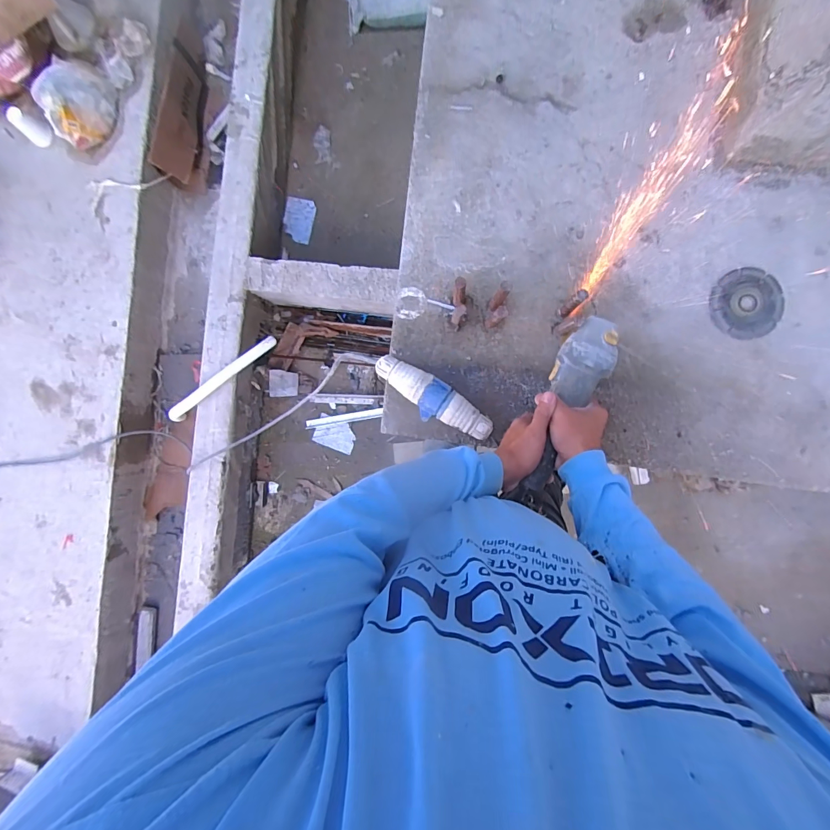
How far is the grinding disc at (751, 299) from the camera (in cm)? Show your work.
Endpoints: (708, 303), (784, 303)
True span ~ 11.4 cm
Apparent span = 784 - 708 = 76 px
Focal length ~ 390 px
Distance = focal length * true span / apparent span = 390 * 11.4 / 76 = 58.5 cm
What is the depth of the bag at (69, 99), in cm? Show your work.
Endpoints: (40, 72), (113, 133)
True span ~ 29.3 cm
Apparent span = sqrt((113 - 40)**2 + (133 - 72)**2) = 95 px
Distance = focal length * true span / apparent span = 390 * 29.3 / 95 = 120.3 cm
